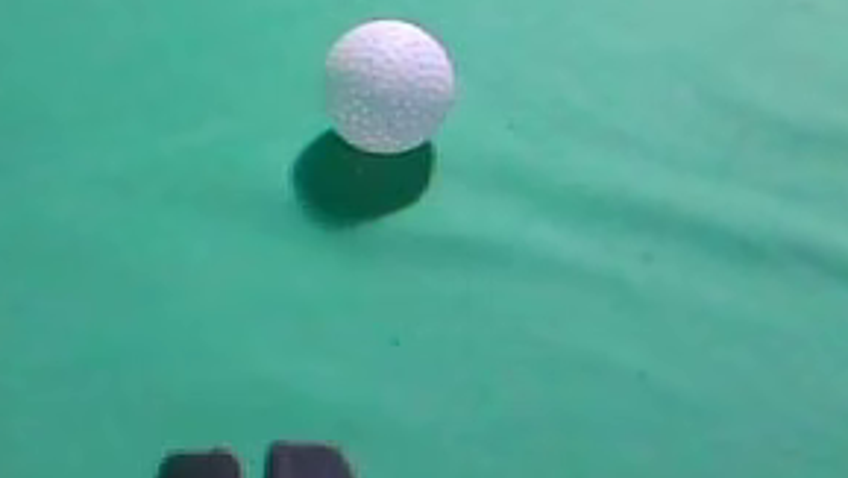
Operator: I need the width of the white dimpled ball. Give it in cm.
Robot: 3.7
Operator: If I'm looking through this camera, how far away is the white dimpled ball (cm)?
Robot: 41.7
